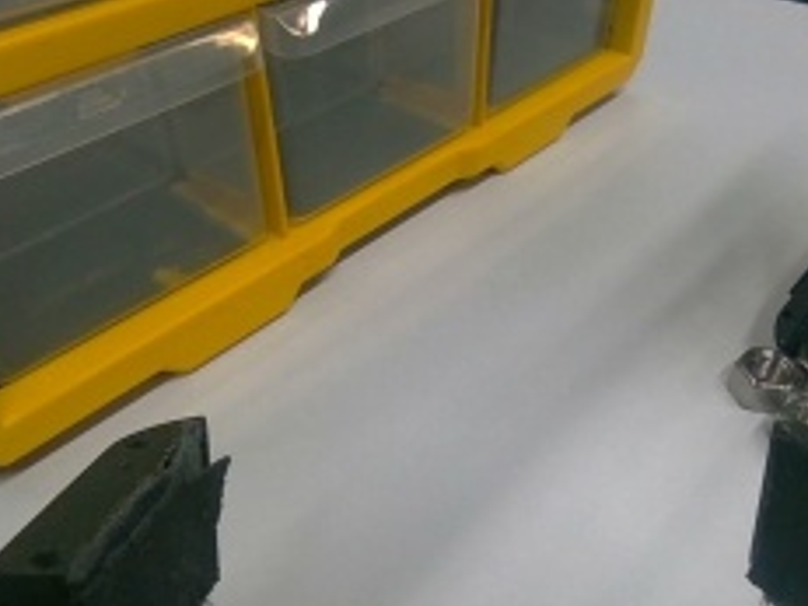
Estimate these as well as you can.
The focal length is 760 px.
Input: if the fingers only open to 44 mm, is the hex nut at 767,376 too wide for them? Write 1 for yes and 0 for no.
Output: 0
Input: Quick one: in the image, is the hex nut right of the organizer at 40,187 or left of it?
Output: Right
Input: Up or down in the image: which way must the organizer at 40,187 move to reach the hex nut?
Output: Down
